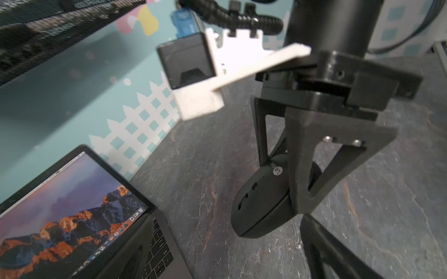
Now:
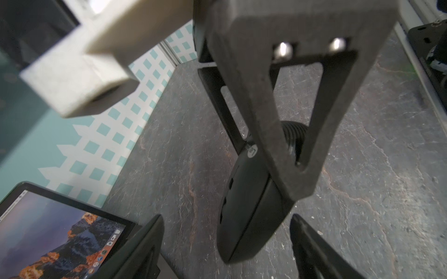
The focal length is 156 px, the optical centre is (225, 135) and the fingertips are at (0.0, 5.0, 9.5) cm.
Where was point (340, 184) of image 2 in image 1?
[369, 230]
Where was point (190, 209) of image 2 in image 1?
[210, 210]
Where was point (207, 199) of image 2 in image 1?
[228, 205]
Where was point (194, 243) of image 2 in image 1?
[209, 243]
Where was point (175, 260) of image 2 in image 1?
[188, 253]
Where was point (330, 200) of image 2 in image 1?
[356, 244]
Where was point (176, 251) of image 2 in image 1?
[190, 245]
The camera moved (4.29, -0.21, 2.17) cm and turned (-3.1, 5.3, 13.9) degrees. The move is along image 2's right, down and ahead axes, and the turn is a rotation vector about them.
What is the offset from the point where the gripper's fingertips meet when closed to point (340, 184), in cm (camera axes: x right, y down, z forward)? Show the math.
Match in image 1: (369, 230)
Lens distortion: small
Without the rotation = (369, 230) rotated by (3.1, -5.3, -13.9) degrees = (357, 180)
Disparity in x = 357 - 340 = 17 px
Pixels from centre = 357 - 225 = 132 px
Depth = (focal length * move right - pixels from centre * move ahead) / disparity = (156 * 4.29 - 132 * 2.17) / 17 = (669.24 - 286.44) / 17 = 382.8 / 17 = 22.5 cm
Right of the camera ~ 16.5 cm
Down from the camera ~ 6.6 cm
Offset = (right, down, depth) - fingertips = (16.5, 6.6, 22.5) - (0.0, 5.0, 9.5) = (16.5, 1.6, 13.0) cm
Is that point where the fingertips would close? no
